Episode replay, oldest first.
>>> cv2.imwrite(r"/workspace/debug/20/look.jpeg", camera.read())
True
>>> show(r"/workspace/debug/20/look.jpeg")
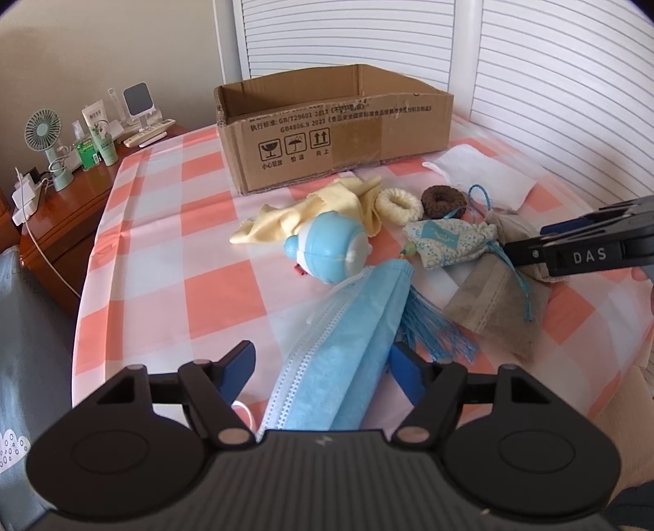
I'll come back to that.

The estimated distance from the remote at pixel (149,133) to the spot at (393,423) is 75 centimetres.
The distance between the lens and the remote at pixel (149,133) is 58 centimetres.
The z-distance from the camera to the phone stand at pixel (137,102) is 54 centimetres.
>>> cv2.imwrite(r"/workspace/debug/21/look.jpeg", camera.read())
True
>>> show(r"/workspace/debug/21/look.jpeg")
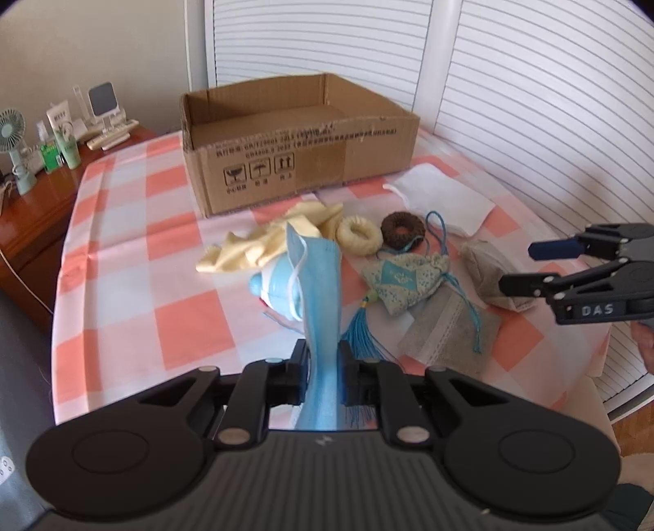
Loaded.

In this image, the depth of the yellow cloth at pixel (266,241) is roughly 23 centimetres.
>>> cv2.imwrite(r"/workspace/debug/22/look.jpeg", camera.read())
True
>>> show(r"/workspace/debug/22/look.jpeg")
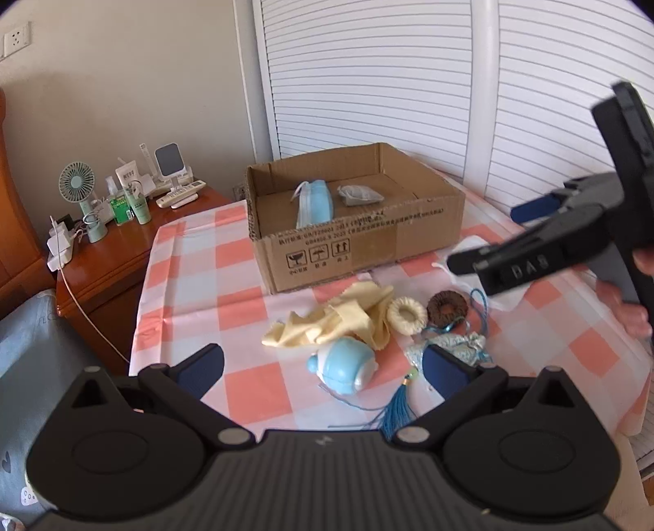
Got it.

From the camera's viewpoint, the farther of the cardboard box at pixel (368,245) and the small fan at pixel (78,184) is the small fan.
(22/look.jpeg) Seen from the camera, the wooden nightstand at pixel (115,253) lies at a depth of 56 centimetres.
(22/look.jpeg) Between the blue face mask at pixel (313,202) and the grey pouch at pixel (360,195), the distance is 7 centimetres.
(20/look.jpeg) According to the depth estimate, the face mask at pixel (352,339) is 15 centimetres from the camera.
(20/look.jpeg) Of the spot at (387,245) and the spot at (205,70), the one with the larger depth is the spot at (205,70).
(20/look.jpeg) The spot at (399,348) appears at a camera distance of 13 centimetres.
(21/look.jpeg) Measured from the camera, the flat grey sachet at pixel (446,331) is 20 centimetres away.
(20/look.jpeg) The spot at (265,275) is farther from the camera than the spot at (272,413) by 8 centimetres.
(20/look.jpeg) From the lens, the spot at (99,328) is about 19 centimetres away.
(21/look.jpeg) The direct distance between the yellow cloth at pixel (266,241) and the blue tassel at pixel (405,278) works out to 11 centimetres.
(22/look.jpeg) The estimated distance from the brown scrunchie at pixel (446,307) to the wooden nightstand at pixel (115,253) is 65 centimetres.
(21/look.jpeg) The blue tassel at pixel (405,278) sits 23 centimetres from the camera.
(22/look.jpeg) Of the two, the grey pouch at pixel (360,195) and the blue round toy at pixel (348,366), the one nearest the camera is the blue round toy.
